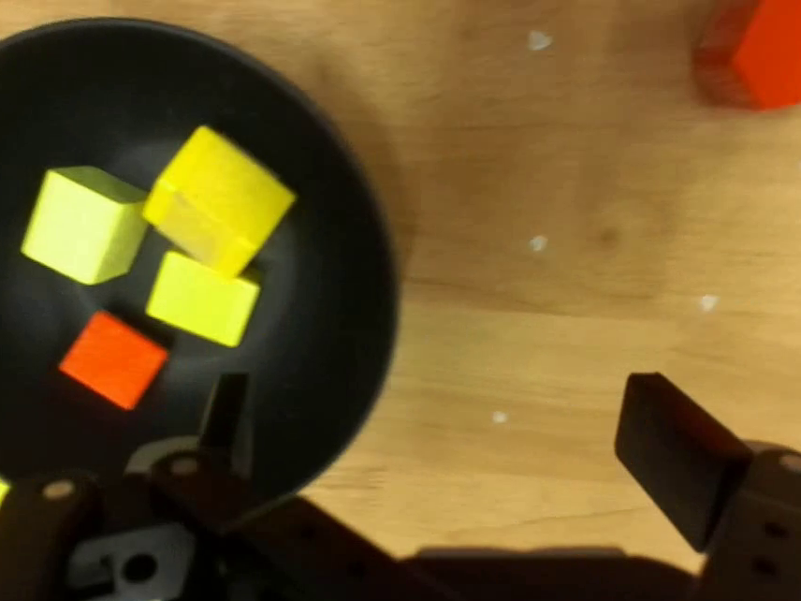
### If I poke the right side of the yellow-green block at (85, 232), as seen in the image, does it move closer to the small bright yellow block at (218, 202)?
No.

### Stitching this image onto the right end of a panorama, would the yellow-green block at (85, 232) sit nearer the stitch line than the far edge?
Yes.

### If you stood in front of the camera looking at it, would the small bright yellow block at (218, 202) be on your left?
No.

